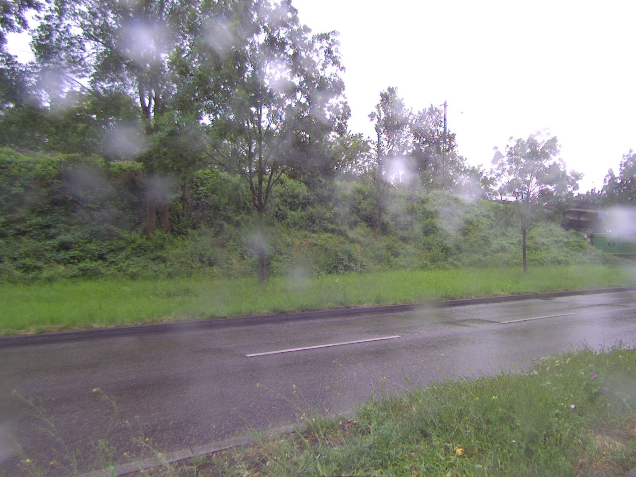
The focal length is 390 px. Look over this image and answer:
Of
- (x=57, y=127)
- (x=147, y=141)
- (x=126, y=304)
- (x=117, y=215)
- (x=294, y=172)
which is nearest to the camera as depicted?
(x=126, y=304)

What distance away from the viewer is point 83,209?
17.7m

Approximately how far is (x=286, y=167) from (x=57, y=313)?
24.7ft

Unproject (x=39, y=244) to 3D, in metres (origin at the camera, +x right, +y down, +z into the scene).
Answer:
(-9.95, 0.20, 14.79)

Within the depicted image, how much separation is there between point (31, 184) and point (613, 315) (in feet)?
71.7

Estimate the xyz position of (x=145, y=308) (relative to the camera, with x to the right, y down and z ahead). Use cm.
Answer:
(-378, 149, 894)

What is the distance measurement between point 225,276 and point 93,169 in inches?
403

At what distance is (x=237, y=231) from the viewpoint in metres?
19.5

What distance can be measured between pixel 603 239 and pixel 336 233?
132 feet

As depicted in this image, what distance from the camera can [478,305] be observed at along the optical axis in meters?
13.3

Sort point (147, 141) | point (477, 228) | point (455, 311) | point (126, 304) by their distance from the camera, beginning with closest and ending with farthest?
point (126, 304)
point (147, 141)
point (455, 311)
point (477, 228)

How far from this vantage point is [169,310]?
30.2 ft

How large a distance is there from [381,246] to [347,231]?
2567 millimetres

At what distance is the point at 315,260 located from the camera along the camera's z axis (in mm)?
17646

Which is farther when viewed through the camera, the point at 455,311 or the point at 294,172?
the point at 294,172

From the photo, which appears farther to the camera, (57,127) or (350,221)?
(350,221)

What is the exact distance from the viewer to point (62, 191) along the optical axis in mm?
17577

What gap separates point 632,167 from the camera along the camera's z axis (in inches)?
1115

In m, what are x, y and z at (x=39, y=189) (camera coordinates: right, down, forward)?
(-11.97, -2.02, 17.81)

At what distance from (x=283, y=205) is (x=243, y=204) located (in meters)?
2.14

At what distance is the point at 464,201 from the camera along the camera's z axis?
33.3 metres

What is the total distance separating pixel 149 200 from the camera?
58.6 feet

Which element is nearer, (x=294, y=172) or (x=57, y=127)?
(x=294, y=172)
